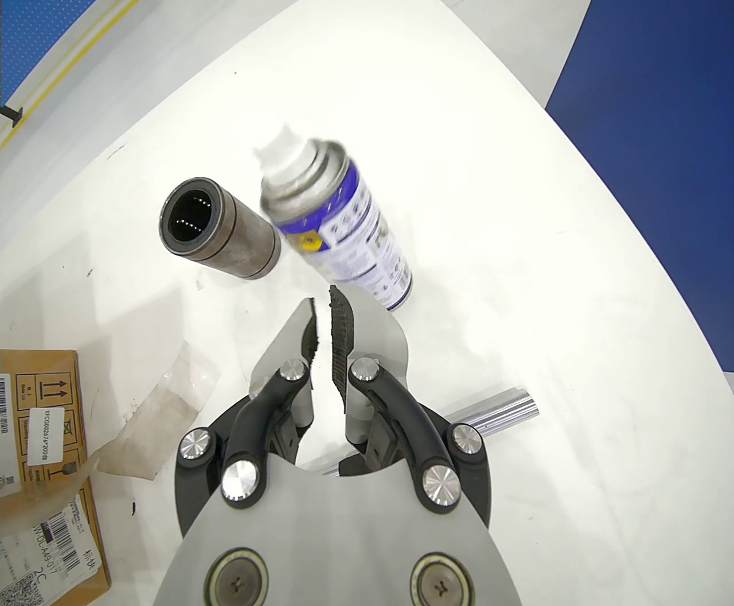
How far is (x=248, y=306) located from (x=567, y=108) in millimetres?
675

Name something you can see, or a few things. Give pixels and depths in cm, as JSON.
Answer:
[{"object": "dark metal cylinder", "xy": [219, 228], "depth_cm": 16.1}, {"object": "shiny metal rod", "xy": [492, 410], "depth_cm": 16.0}]

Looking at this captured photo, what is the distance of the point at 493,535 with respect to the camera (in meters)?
0.156

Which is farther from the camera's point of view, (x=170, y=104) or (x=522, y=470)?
(x=170, y=104)

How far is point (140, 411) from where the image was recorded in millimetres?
238

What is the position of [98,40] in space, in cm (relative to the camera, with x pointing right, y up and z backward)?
(-161.4, 165.6, -155.0)

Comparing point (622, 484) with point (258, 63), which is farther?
point (258, 63)

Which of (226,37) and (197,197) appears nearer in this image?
(197,197)

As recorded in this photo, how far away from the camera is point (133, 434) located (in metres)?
0.235

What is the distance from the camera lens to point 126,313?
26.2 cm

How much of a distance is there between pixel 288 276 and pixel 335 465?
0.459ft

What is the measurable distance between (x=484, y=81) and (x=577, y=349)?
7.99 inches

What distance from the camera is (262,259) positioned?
0.209 m

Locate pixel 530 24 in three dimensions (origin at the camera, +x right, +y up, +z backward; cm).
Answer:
(62.0, 95.5, -85.0)

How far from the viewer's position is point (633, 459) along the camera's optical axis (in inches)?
5.61

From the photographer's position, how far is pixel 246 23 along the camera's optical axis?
1194mm

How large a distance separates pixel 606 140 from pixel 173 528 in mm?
793

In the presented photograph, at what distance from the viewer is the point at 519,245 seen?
176mm
